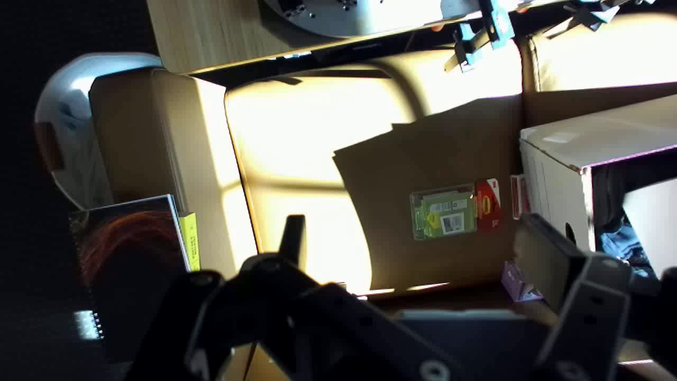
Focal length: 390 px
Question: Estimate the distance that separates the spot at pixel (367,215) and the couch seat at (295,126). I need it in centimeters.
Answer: The distance from the spot at pixel (367,215) to the couch seat at (295,126) is 22.0 cm.

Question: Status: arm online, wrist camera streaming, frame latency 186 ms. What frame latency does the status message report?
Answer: The reported frame latency is 186 ms.

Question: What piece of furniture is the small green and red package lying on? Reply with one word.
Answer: Couch

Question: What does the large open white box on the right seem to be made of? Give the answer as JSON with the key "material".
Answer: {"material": "cardboard"}

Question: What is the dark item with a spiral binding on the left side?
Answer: It looks like a spiral-bound notebook with a dark cover.

